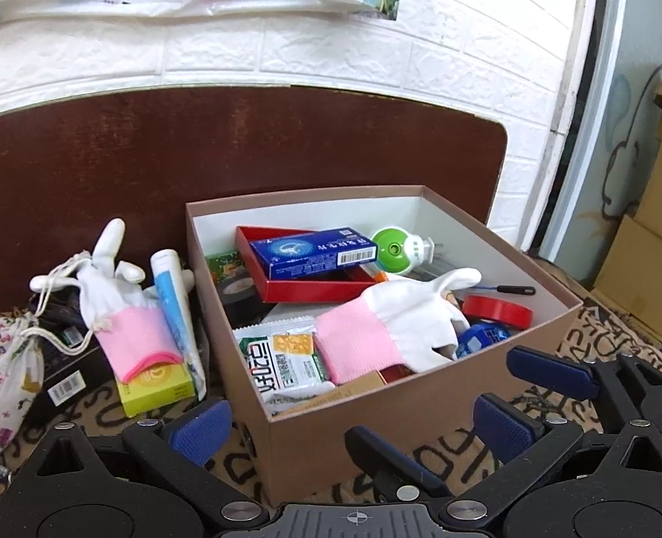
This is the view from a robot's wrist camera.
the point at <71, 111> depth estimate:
27 cm.
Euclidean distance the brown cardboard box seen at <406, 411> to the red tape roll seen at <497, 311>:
15 cm.
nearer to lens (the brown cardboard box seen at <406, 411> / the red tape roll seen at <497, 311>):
The brown cardboard box.
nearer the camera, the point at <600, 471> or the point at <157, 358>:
The point at <600, 471>.
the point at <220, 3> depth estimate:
29 cm.
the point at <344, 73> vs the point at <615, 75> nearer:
The point at <344, 73>.
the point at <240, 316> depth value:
32 cm.
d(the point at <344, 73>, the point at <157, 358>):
37 cm.
